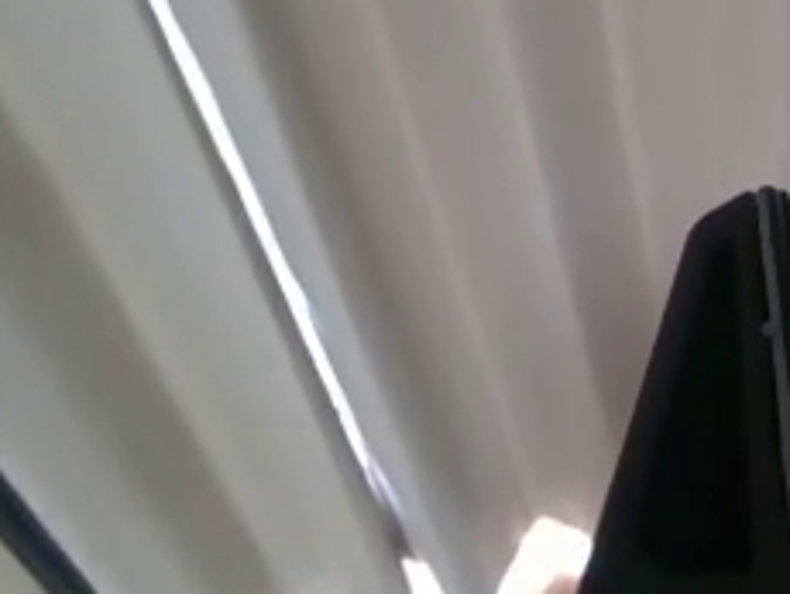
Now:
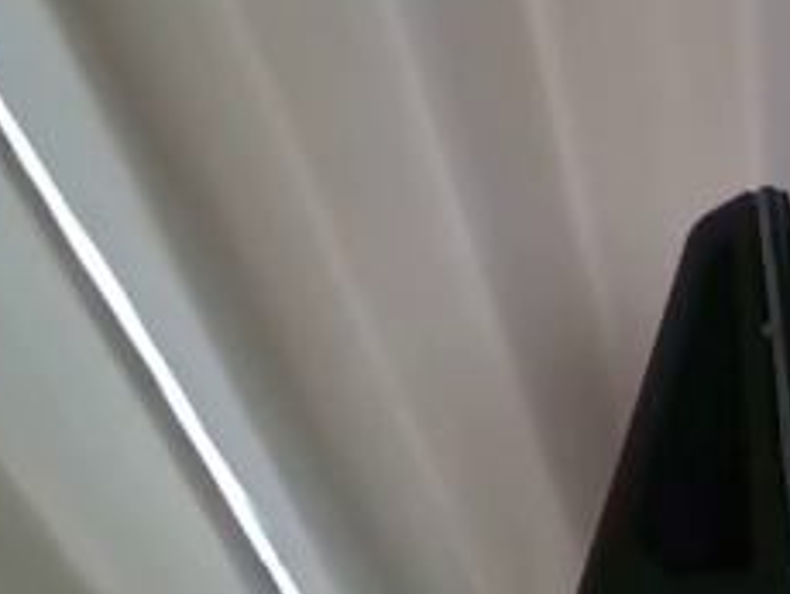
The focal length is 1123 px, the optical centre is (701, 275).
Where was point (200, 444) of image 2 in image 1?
[273, 254]
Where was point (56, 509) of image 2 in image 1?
[144, 309]
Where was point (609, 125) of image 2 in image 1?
out of view
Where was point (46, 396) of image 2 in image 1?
[143, 196]
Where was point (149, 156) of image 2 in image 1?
out of view
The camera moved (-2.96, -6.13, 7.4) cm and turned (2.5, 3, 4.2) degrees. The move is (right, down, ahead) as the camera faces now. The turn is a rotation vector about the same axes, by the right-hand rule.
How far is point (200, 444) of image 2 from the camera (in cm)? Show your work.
Match in image 1: (273, 254)
Lens distortion: small
Corrected for the turn = (273, 254) rotated by (-2.5, -3, -4.2) degrees = (205, 337)
Disparity in y = 337 - 444 = -107 px
Pixels from centre = 337 - 275 = 62 px
Depth = (focal length * move down - pixels from centre * move ahead) / disparity = (1123 * (-6.13) - 62 * 7.4) / (-107) = (-6883.99 - 458.8) / (-107) = -7342.79 / (-107) = 68.6 cm
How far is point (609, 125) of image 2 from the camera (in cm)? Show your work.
Match in image 1: out of view, so can't triangulate
Depth ~ 70.4 cm
